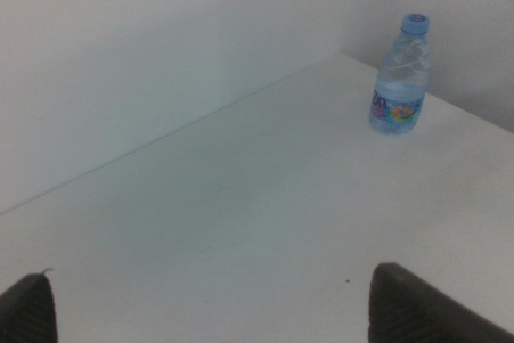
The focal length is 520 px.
**Question:** How much jaw opening does the bottle require in centimetres? Round it. Spell it out.
**Answer:** six centimetres

**Question:** how long the bottle is in centimetres? Round it. Spell it out.
**Answer:** sixteen centimetres

**Question:** So how far away from us is the bottle in this picture in centimetres? Round it. Spell it out.
**Answer:** sixty-seven centimetres

